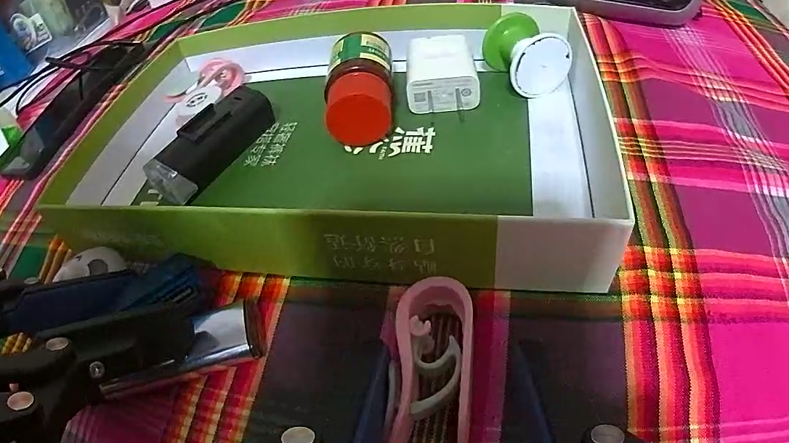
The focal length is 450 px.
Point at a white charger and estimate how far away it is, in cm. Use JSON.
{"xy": [439, 65], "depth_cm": 19.2}
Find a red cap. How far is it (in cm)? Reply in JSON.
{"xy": [359, 111], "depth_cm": 17.2}
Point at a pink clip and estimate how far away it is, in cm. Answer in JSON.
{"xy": [435, 291], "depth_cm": 12.4}
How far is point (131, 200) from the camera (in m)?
0.180
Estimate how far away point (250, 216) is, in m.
0.124
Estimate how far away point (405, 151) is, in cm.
18.4
